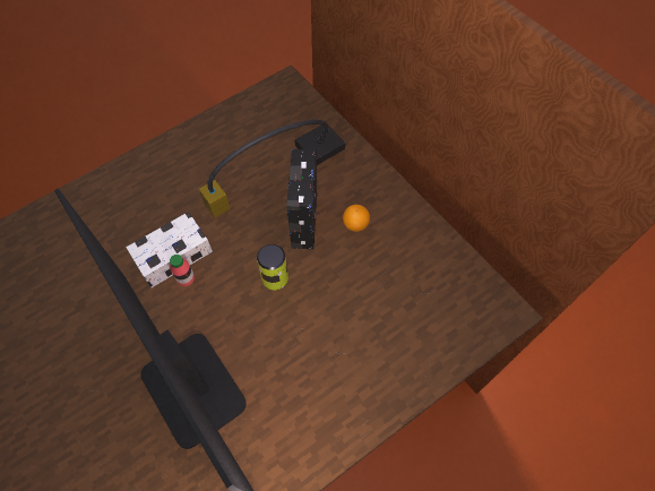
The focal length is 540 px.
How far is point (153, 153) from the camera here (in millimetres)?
1524

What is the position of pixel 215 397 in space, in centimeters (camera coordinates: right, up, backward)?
(-25.0, -33.8, -118.3)

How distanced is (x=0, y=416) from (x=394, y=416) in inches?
34.55

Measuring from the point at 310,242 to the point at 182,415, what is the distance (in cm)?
50.3

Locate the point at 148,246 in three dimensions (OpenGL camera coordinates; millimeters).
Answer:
(-442, -1, -1302)

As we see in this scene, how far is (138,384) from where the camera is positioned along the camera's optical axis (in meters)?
1.205

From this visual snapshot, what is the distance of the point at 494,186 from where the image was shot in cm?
132.3

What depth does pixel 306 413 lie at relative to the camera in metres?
1.180

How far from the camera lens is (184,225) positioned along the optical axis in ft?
4.366

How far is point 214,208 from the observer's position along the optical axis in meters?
1.387

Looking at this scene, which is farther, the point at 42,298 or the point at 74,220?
the point at 42,298

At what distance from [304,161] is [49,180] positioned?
1.907m

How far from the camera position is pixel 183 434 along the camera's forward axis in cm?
114.4

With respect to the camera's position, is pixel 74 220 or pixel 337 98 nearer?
pixel 74 220

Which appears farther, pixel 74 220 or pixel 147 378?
pixel 147 378

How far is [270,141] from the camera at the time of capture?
1.544 metres

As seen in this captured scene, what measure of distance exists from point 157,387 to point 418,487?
118.6 centimetres

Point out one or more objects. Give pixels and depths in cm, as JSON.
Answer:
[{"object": "can", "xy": [273, 267], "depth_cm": 121.5}, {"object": "box", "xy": [167, 246], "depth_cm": 130.3}, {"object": "monitor", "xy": [205, 359], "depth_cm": 122.5}, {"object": "bottle", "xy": [181, 270], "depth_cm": 126.1}]
